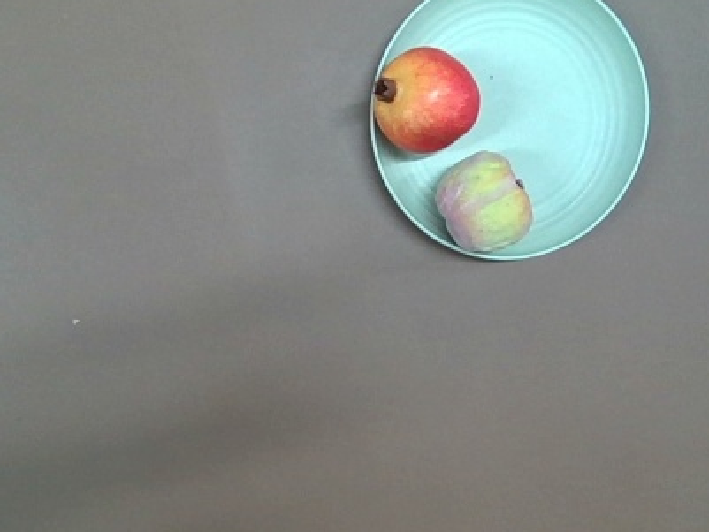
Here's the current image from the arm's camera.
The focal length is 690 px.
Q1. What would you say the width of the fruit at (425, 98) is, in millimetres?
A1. 75 millimetres

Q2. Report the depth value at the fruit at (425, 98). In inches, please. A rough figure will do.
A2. 19 inches

